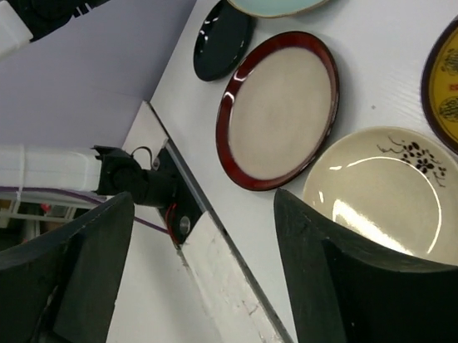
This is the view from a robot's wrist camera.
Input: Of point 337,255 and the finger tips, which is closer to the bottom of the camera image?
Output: point 337,255
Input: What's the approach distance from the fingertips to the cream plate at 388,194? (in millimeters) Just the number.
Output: 76
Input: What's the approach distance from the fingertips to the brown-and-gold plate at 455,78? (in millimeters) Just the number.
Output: 133
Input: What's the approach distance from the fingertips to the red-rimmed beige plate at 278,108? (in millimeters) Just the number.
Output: 237
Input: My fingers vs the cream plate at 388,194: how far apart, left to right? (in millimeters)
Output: right by 158
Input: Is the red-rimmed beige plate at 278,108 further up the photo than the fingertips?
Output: yes
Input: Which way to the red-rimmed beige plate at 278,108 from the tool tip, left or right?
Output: right
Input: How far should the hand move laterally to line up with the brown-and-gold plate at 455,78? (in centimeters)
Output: right by 19.9
